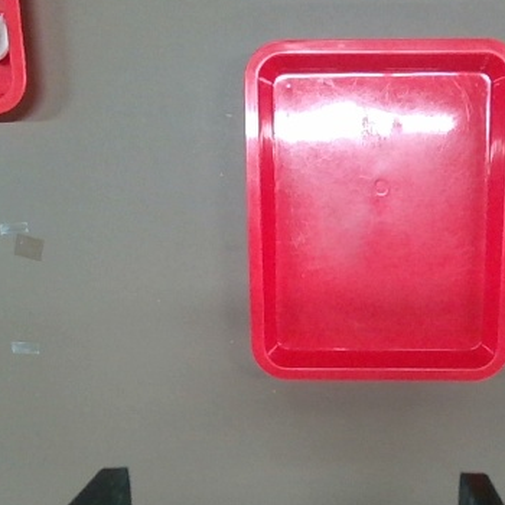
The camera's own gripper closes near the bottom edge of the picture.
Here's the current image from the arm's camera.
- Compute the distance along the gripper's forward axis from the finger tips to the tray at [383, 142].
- 16.4 in
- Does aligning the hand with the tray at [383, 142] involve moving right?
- yes
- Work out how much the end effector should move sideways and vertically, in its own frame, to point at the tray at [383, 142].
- right: 2.4 in, up: 6.0 in
